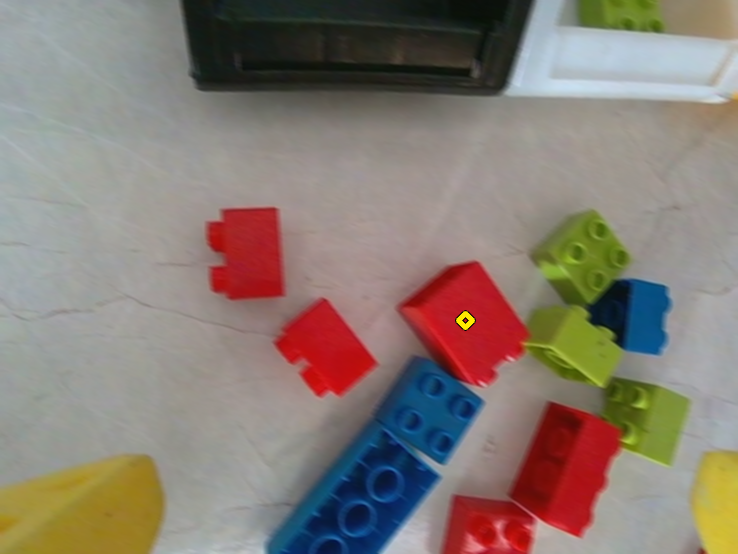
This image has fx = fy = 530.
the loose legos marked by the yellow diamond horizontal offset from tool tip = right by 1.6 cm
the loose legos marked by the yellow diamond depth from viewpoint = 20.6 cm
